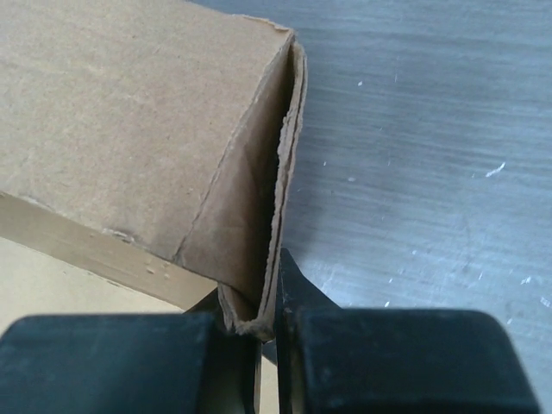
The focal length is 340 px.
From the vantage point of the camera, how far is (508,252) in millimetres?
214

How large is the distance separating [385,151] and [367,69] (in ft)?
0.183

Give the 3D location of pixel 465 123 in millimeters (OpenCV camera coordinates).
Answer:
(123, -55, 213)

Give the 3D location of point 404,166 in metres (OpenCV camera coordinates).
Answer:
(0.088, -0.029, 0.225)

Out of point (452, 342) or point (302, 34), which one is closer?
point (452, 342)

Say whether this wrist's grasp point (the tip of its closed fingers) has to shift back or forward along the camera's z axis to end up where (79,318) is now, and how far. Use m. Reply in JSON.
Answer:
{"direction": "back", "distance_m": 0.115}

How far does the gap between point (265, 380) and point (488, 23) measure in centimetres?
26.3

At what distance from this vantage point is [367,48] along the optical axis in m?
0.223

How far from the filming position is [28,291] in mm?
247

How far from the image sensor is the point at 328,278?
9.69 inches

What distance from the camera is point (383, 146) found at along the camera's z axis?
0.745 feet

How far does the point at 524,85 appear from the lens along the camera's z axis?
0.202m

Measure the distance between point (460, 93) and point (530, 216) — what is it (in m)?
0.089

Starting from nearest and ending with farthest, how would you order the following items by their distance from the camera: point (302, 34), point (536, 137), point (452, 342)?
1. point (452, 342)
2. point (536, 137)
3. point (302, 34)

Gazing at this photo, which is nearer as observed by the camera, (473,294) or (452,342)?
(452,342)

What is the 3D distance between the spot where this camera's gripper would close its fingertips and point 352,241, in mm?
107

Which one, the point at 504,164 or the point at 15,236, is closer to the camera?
the point at 504,164

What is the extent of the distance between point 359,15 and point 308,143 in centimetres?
9.0

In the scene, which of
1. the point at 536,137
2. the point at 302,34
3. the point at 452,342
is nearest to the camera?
the point at 452,342

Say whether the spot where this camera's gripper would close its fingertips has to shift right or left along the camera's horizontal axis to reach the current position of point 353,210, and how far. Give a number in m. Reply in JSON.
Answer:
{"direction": "right", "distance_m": 0.059}

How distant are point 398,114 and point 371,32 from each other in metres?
0.057

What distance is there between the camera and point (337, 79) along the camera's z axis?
230 millimetres

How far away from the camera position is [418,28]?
214 millimetres

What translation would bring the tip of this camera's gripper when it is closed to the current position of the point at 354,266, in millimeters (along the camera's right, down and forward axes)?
(61, 22, 91)

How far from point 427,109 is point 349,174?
64 mm

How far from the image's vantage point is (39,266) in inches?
9.70

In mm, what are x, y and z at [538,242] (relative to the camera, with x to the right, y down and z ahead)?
(166, 20, 209)
